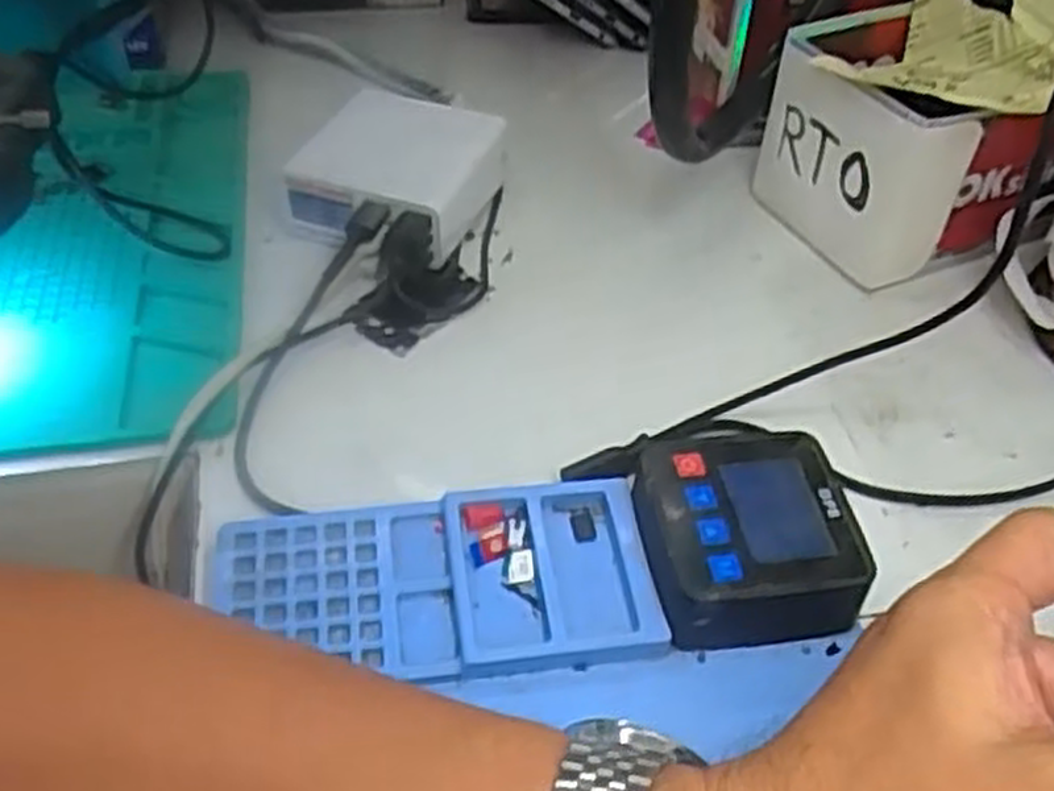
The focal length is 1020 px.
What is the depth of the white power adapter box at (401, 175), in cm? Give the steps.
Endpoints: (301, 146), (487, 207)
Actual size ~ 10.1 cm
Size in pixels = sqrt((487 - 301)**2 + (207 - 146)**2) = 196 px
Distance = focal length * actual size / size in pixels = 1020 * 10.1 / 196 = 52.6 cm
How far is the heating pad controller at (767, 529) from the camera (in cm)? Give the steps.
Endpoints: (641, 541), (866, 541)
Actual size ~ 8.0 cm
Size in pixels = 866 - 641 = 225 px
Distance = focal length * actual size / size in pixels = 1020 * 8.0 / 225 = 36.3 cm
